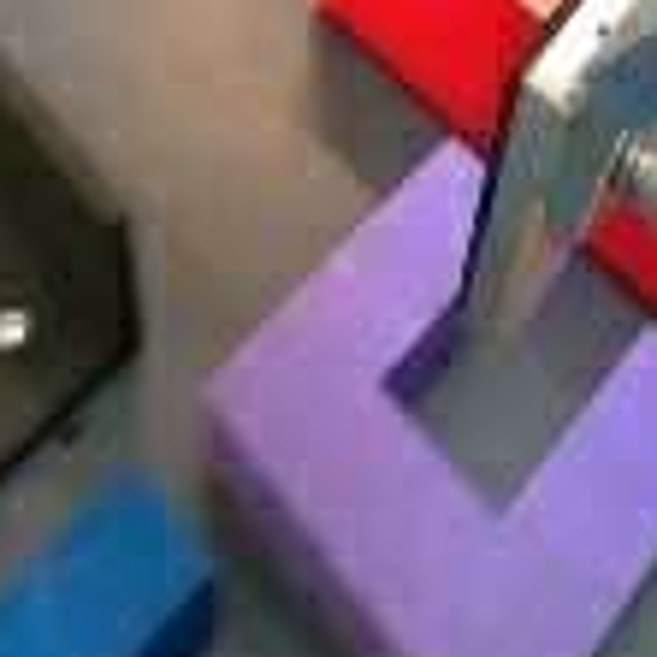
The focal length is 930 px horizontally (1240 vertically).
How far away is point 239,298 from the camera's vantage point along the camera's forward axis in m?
0.287

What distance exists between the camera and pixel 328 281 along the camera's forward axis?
0.838ft

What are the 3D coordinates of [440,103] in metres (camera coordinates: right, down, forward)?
(0.038, -0.058, 0.319)

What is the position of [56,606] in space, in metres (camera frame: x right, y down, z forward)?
(-0.063, 0.048, 0.211)

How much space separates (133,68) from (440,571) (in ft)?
0.596

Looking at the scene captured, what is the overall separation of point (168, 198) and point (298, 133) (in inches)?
1.93

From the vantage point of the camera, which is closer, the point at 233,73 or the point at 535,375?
the point at 535,375

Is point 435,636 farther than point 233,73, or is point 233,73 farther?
point 233,73

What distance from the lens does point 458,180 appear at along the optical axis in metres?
0.273

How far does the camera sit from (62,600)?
8.31 inches

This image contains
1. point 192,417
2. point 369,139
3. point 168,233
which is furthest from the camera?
point 369,139

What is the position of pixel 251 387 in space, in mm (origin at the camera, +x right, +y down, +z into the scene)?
(-20, 11, 239)

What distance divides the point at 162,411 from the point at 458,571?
95mm

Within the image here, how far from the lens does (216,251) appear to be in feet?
0.965

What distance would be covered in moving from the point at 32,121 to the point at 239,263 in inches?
2.94

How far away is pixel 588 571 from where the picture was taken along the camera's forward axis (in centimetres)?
22.5

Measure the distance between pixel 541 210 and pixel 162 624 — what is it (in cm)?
12.5

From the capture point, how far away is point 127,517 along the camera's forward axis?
0.221m

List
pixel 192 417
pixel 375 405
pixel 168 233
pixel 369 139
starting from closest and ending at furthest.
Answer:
1. pixel 375 405
2. pixel 192 417
3. pixel 168 233
4. pixel 369 139

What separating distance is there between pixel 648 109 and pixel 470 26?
0.189 meters

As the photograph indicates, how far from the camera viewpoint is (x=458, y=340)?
11.02 inches

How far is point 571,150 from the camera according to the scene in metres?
0.118

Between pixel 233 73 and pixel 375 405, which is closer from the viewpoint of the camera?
pixel 375 405
